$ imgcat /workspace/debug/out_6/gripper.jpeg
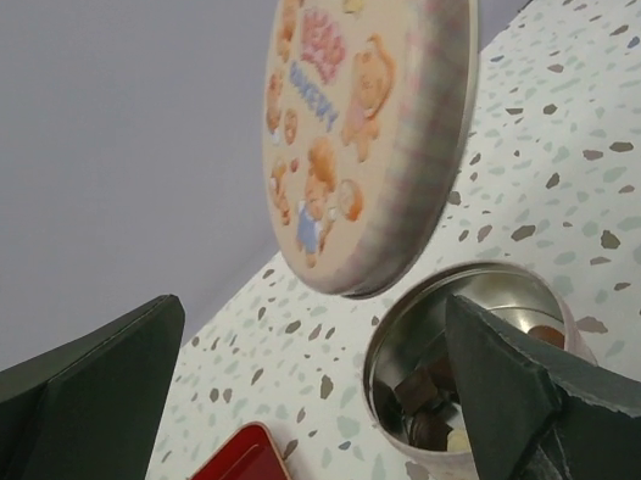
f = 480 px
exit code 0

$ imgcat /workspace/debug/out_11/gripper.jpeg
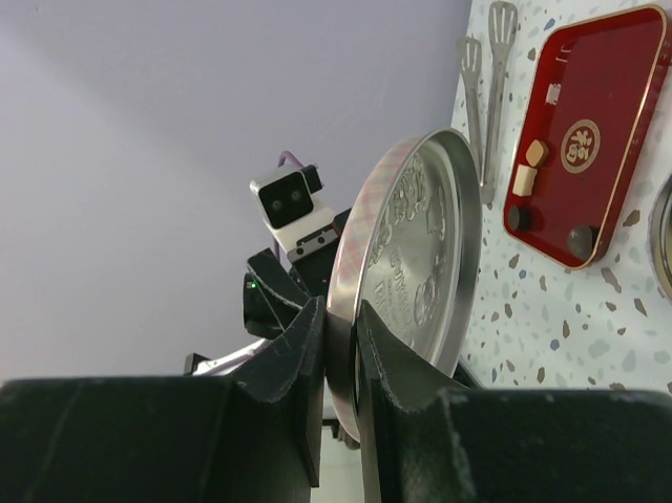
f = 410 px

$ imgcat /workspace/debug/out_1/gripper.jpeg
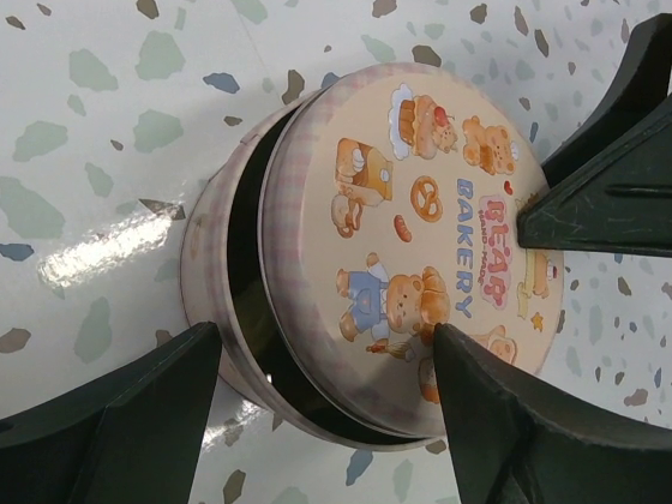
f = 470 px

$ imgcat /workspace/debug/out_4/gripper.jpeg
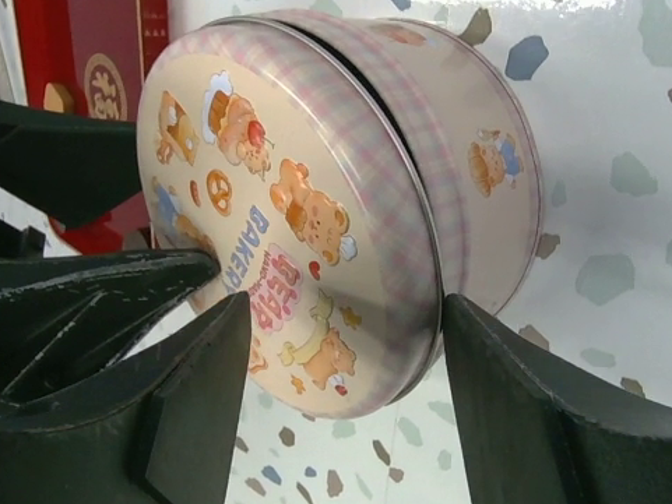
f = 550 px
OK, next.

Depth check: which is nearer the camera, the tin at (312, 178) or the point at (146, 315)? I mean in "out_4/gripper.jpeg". the tin at (312, 178)
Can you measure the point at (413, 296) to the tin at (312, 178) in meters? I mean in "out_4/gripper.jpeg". roughly 0.040 m
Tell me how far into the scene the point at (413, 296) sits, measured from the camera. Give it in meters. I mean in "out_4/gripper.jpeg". roughly 0.143 m
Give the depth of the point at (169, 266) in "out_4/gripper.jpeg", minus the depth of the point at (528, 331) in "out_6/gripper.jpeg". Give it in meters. -0.134 m
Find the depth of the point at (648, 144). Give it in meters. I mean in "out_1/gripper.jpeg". roughly 0.165 m
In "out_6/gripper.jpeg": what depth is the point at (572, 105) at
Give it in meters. roughly 0.470 m
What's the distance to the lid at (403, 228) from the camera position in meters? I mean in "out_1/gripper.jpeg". roughly 0.152 m
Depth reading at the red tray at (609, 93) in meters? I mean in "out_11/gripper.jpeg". roughly 0.399 m
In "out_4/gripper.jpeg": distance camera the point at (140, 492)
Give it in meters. roughly 0.073 m
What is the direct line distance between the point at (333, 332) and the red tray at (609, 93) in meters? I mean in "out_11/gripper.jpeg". roughly 0.422 m
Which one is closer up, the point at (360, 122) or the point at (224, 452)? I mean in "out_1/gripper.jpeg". the point at (360, 122)
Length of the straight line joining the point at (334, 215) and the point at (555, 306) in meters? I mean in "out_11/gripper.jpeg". roughly 0.286 m
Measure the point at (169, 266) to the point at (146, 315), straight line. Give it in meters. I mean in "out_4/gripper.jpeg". roughly 0.024 m
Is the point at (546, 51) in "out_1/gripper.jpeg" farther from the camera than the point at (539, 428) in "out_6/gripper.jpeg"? yes
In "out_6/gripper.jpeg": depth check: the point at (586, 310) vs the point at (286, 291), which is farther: the point at (286, 291)
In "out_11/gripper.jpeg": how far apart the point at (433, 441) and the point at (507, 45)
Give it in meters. roughly 0.651 m
